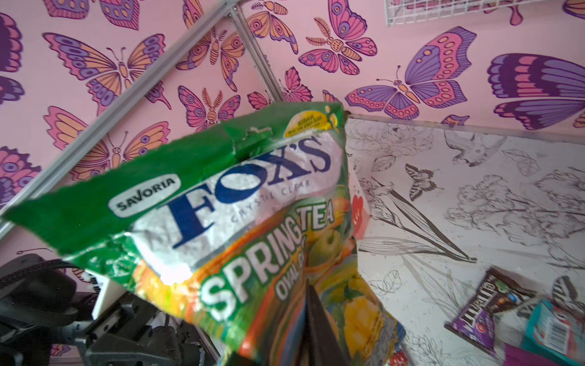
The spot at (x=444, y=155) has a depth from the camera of 50 centimetres.
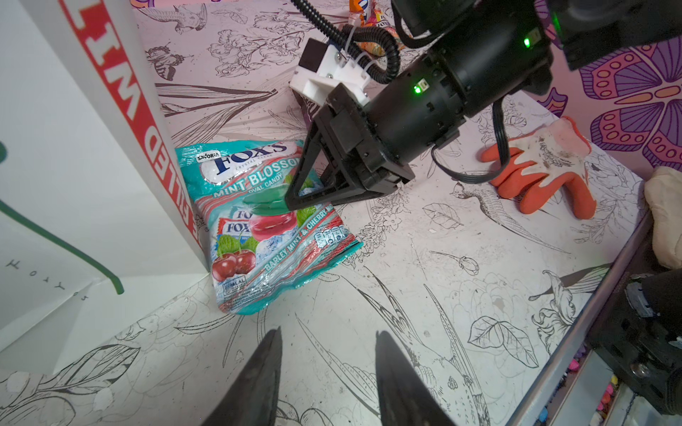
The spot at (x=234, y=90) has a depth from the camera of 34 centimetres.
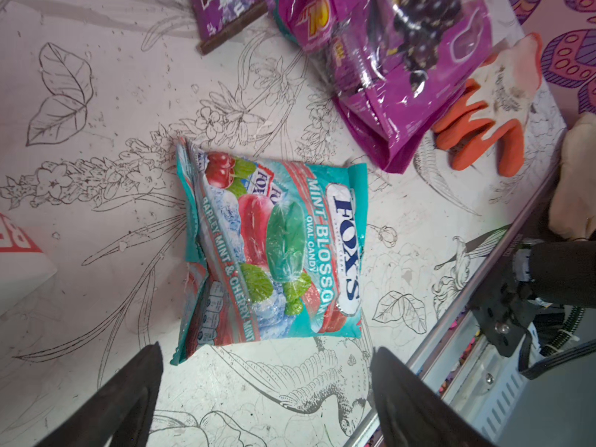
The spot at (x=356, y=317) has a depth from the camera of 20 centimetres.
